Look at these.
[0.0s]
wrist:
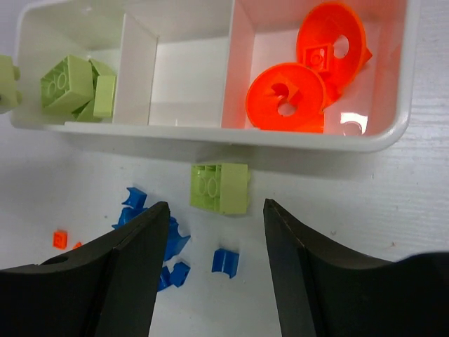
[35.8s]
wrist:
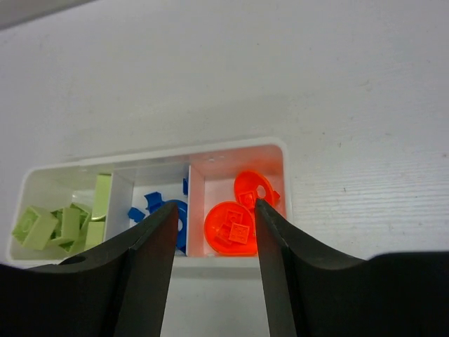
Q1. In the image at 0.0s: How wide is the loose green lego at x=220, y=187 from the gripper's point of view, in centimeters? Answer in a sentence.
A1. My estimate is 3.1 cm.

